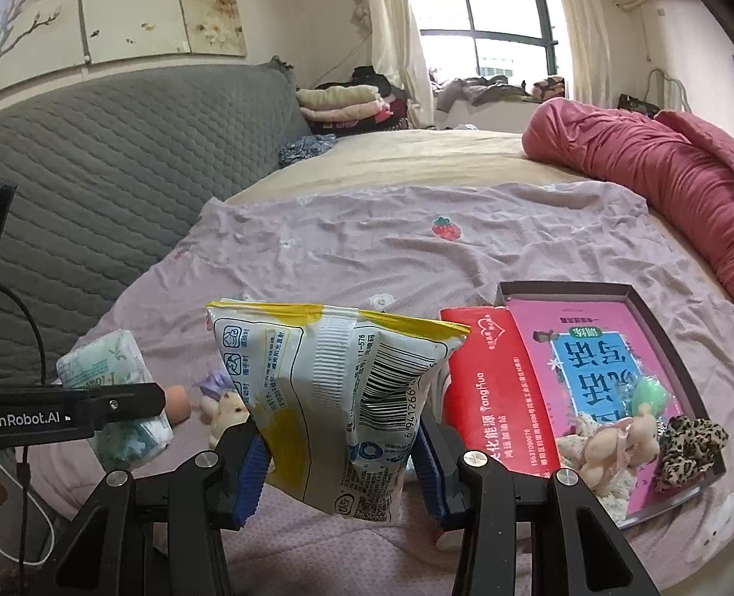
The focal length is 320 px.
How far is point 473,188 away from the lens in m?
0.72

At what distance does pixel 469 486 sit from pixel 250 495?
58 mm

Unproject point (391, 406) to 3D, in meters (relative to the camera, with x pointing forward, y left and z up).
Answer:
(0.086, -0.007, -0.031)

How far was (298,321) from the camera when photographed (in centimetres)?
8.5

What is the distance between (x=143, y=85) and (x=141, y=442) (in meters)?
1.03

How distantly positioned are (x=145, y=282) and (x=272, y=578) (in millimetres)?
597

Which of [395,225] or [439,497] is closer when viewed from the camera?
[439,497]

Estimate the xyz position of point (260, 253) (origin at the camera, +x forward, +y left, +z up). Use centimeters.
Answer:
(59.4, 20.7, 8.8)

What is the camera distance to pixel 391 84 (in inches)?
88.33

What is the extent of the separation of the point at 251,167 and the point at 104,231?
741 millimetres

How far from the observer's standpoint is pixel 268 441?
0.09m

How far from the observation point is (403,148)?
1.29m

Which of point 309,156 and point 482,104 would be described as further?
point 482,104

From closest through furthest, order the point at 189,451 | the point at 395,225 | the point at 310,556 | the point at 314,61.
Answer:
1. the point at 310,556
2. the point at 189,451
3. the point at 395,225
4. the point at 314,61

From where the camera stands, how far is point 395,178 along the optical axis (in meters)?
0.88

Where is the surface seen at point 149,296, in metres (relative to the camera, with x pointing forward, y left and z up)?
(0.508, 0.415, 0.008)

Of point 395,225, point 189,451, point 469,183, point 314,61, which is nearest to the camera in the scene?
point 189,451

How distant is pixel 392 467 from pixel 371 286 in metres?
0.38

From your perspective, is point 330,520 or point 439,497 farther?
point 330,520

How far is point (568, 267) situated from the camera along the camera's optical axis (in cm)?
44.5

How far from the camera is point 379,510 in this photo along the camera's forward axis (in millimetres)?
107

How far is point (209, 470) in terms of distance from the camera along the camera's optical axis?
0.06 meters

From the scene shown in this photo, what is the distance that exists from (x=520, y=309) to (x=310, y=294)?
29.5 centimetres
